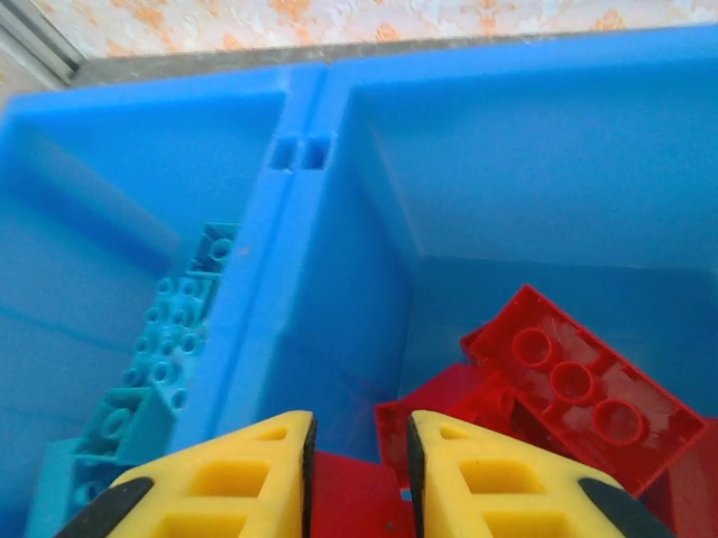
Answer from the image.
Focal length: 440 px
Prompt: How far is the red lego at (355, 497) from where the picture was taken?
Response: approximately 3.0 in

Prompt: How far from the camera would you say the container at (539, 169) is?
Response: approximately 5.8 in

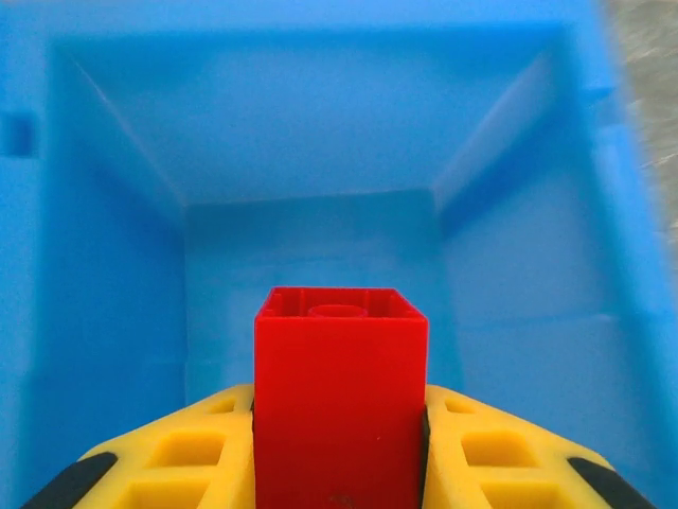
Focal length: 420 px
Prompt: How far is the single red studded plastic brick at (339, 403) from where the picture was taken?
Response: approximately 2.8 in

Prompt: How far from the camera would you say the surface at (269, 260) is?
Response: approximately 7.8 in

